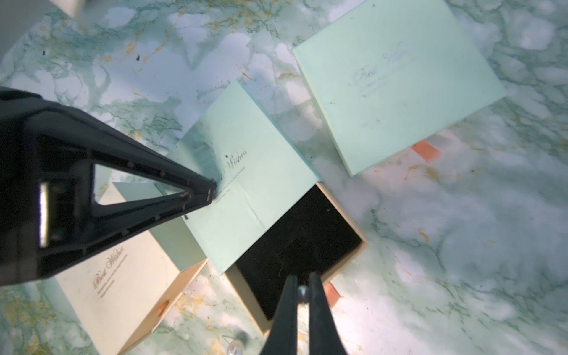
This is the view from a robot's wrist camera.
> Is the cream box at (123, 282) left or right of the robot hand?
Left, no doubt.
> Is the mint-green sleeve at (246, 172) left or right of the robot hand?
Left, no doubt.
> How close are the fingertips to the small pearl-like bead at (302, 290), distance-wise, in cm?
The small pearl-like bead at (302, 290) is 1.1 cm away.
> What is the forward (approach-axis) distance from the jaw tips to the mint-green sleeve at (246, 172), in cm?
About 5.9 cm along the axis.
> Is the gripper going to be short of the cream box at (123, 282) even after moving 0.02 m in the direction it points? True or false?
True.
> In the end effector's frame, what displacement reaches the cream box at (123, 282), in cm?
In the end effector's own frame, reaching the cream box at (123, 282) takes a move of 13.2 cm left, 4.9 cm down and 3.7 cm forward.
